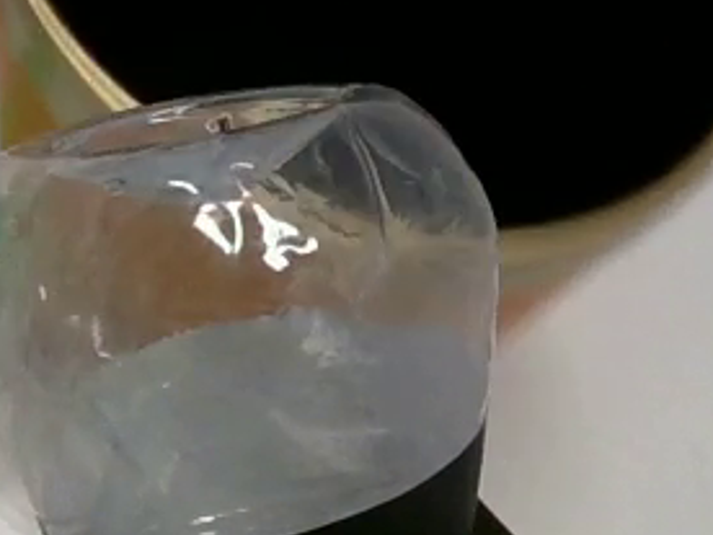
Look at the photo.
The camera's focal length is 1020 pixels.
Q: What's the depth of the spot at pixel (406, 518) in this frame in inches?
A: 3.8 inches.
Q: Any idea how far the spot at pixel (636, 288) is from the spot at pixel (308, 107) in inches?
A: 18.8 inches.
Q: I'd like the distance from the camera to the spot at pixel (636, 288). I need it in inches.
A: 22.2 inches.
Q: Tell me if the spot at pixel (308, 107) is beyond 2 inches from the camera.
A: Yes.
